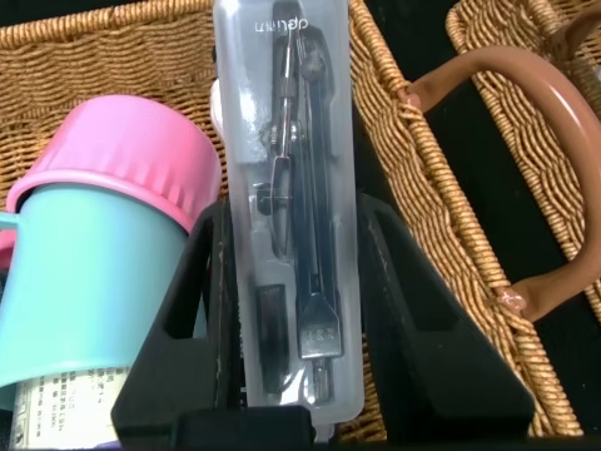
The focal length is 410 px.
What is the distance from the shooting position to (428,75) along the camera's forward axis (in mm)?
195

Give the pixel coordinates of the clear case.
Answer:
[286,202]

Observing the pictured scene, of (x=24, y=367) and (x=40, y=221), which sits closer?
(x=24, y=367)

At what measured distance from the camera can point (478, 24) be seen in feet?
0.959

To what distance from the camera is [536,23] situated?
25.0 centimetres

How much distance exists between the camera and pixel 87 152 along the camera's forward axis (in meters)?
0.147

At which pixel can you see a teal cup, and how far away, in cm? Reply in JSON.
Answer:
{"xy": [66, 313], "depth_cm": 11.7}

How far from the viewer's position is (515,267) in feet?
0.868

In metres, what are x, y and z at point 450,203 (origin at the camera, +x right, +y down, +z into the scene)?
(0.069, -0.010, 0.195)

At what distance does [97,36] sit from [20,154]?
0.284ft

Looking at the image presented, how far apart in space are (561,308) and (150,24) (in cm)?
28.9

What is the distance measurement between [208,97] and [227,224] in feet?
0.583

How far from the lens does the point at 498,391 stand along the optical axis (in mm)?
70

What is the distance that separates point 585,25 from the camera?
8.31 inches

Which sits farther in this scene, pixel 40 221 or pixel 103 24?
pixel 103 24

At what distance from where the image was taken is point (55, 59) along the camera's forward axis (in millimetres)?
204

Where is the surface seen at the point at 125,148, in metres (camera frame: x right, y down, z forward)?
(-0.068, -0.030, 0.152)

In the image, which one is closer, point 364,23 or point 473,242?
point 473,242
